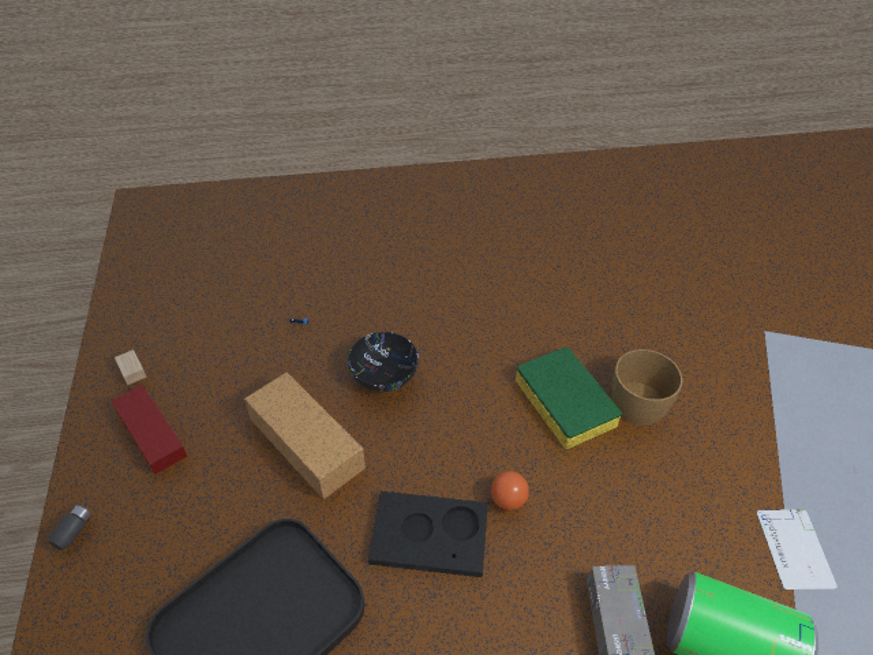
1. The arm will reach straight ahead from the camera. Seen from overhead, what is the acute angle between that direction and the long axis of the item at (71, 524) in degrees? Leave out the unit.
20
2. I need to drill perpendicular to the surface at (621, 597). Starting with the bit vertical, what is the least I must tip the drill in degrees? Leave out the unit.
0
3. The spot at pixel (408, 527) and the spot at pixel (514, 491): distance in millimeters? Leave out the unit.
116
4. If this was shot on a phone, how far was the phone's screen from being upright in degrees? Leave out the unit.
47
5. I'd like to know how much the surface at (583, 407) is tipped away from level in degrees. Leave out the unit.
0
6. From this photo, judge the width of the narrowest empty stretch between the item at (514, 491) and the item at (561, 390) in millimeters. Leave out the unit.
75
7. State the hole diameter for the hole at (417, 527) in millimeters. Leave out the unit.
33
